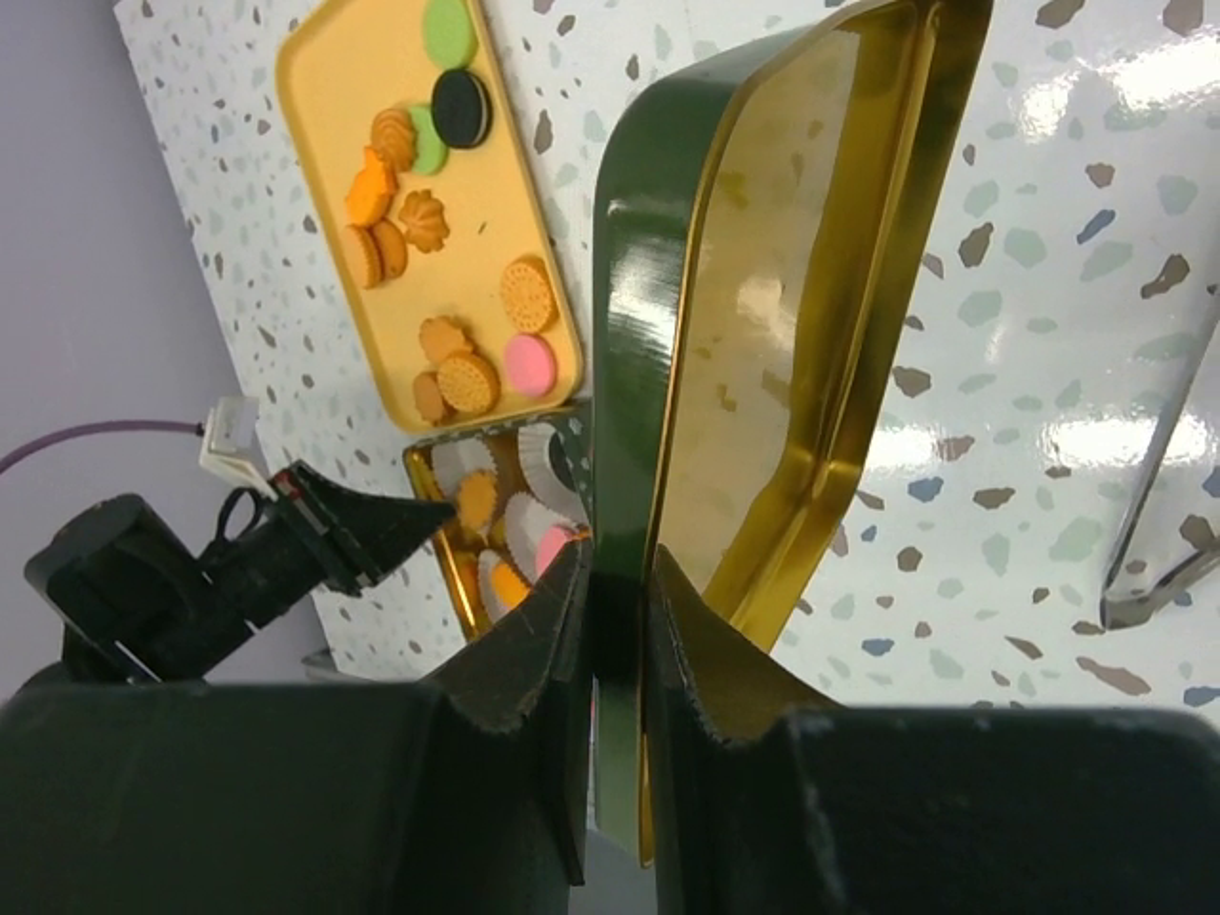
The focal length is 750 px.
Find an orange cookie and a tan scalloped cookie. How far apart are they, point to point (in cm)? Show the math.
Orange cookie: pixel (527, 294), depth ≈ 48.3 cm
Tan scalloped cookie: pixel (422, 214), depth ≈ 51.5 cm
Difference in the image plane ≈ 9.9 cm
Depth difference = 51.5 − 48.3 = 3.2 cm
Straight-line distance = √(difference in the image plane² + depth difference²) = √(9.9² + 3.2²) = 10.4 cm
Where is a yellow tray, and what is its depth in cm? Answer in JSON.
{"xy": [353, 61], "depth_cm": 52.4}
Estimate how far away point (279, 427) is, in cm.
74.2
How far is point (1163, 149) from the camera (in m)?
0.285
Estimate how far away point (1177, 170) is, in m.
0.285
